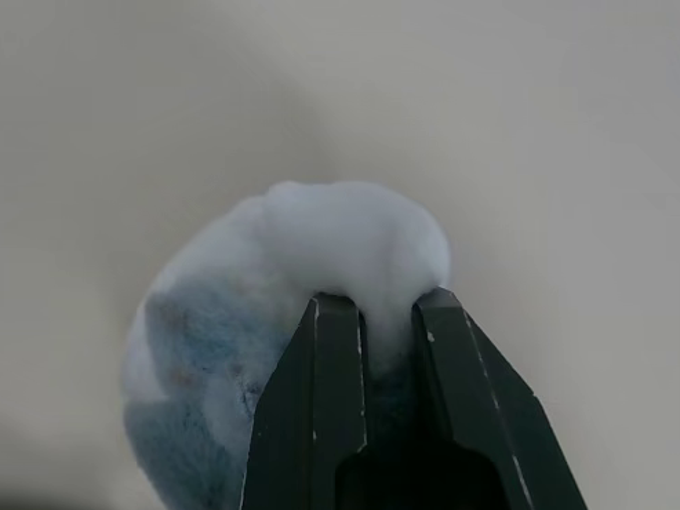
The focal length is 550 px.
Question: Pick the farther one: the spot at pixel (501,480) or the spot at pixel (191,339).
Answer: the spot at pixel (191,339)

Question: Is the spot at pixel (473,390) nearer to the camera than the spot at pixel (265,327), or the other way round?
Answer: the spot at pixel (473,390)

Question: Quick one: depth of the spot at pixel (173,423), in millimetres?
Answer: 89 millimeters

Question: Could you check if the spot at pixel (232,415) is closer to the camera than 160 millimeters?
Answer: yes

Question: Give me the range from the camera to the spot at pixel (362,259). (in millimetres)
Answer: 86 millimeters

Question: What's the as-the-crow-flies distance from the spot at pixel (191,339) to the spot at pixel (232,415), in millimetres?
Answer: 15 millimeters

